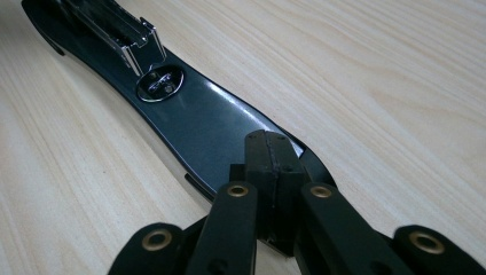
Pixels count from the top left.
- Rotating the picture 90 degrees counterclockwise, which would sit farther right, the metal magazine or the shiny anvil?
= the shiny anvil
- Pushing it toward the image centre, which direction does the shiny anvil go: left or right?
= right
- Which way does the shiny anvil travel if it's shoved outward, away from the photo's middle, left or right?
= left
- To find the metal magazine in a copy of this photo flipped top-to-bottom, should you look on the left or right?
= left
